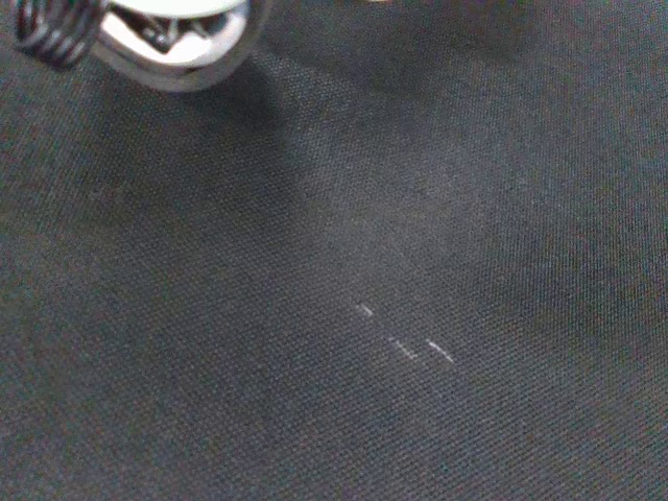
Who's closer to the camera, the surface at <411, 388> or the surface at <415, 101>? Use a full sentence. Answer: Checking the surface at <411, 388> against the surface at <415, 101>, the one with less depth is the surface at <411, 388>.
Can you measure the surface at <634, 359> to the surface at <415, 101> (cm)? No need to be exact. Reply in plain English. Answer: Straight-line distance, the surface at <634, 359> to the surface at <415, 101>: 7 cm.
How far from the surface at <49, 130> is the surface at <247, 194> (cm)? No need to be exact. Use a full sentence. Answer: distance from the surface at <247, 194> to the surface at <49, 130> is roughly 4 cm
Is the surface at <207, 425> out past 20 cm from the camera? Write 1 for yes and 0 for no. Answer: 0
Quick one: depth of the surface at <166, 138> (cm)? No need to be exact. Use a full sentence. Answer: The depth at the surface at <166, 138> is 12 cm.
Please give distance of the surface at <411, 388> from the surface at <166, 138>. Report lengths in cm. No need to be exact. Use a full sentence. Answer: As the crow flies, the surface at <411, 388> to the surface at <166, 138> is 6 cm.
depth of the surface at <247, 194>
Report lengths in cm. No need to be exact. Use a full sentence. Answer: Relative to the camera, the surface at <247, 194> sits at a depth of 12 cm.
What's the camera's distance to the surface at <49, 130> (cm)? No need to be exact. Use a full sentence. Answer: As far as I can tell, the surface at <49, 130> is 11 cm from the camera.
